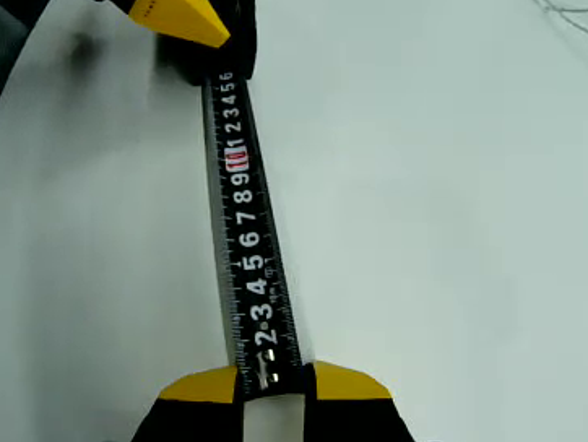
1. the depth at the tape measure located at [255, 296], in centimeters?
I'd say 12.0 cm.
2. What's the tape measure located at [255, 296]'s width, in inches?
Around 0.9 in across.
